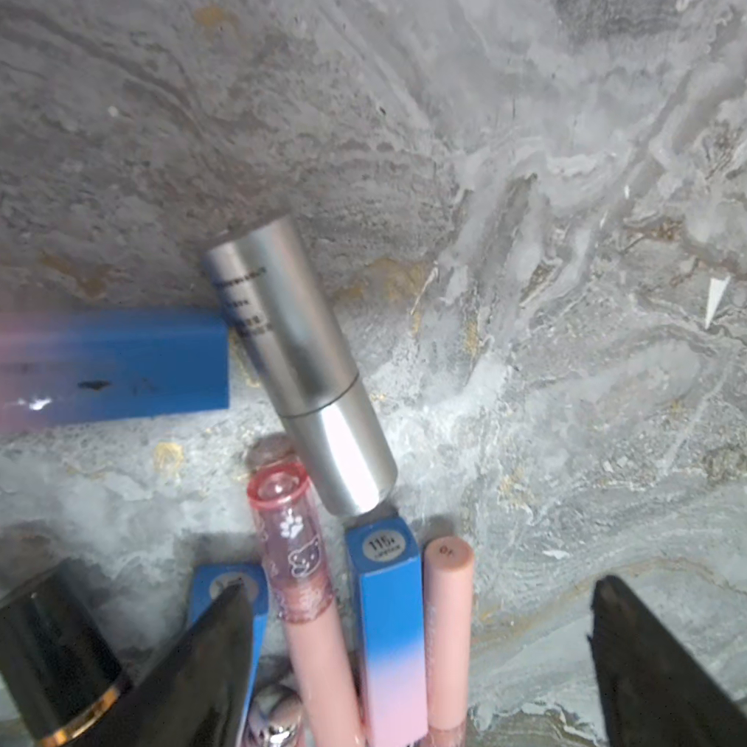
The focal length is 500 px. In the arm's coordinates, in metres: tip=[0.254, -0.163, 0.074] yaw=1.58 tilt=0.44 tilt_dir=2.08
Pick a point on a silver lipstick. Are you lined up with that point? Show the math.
Silver lipstick: pixel (295, 358)
Going straight down, the gripper lands at: (367, 488)
Error right in the picture ≈ -0.016 m
Error up in the picture ≈ 0.036 m
Picture right, in the arm's axes = (cos(yaw), sin(yaw)) = (cos(1.58), sin(1.58)) = (-0.009, 1.000)
Picture up, in the arm's axes = (-sin(yaw), cos(yaw)) = (-1.000, -0.009)
Move = error right * picture right + error up * picture up = -0.016 * (-0.009, 1.000) + 0.036 * (-1.000, -0.009) = (-0.036, -0.016) m
Goal = tip + move = (0.254, -0.163) + (-0.036, -0.016) = (0.218, -0.179) m
Length of the move = sqrt((-0.036)^2 + (-0.016)^2) = 0.039 m
Lined up (within 0.02 m)? 0.039 >= 0.02, so no
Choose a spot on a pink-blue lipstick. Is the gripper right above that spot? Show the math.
Pink-blue lipstick: pixel (19, 376)
Going straight down, the gripper lands at: (367, 488)
Error right in the picture ≈ -0.070 m
Error up in the picture ≈ 0.038 m
Picture right, in the arm's axes = (cos(yaw), sin(yaw)) = (cos(1.58), sin(1.58)) = (-0.009, 1.000)
Picture up, in the arm's axes = (-sin(yaw), cos(yaw)) = (-1.000, -0.009)
Move = error right * picture right + error up * picture up = -0.070 * (-0.009, 1.000) + 0.038 * (-1.000, -0.009) = (-0.037, -0.070) m
Goal = tip + move = (0.254, -0.163) + (-0.037, -0.070) = (0.217, -0.233) m
Length of the move = sqrt((-0.037)^2 + (-0.070)^2) = 0.079 m
Lined up (within 0.02 m)? 0.079 >= 0.02, so no
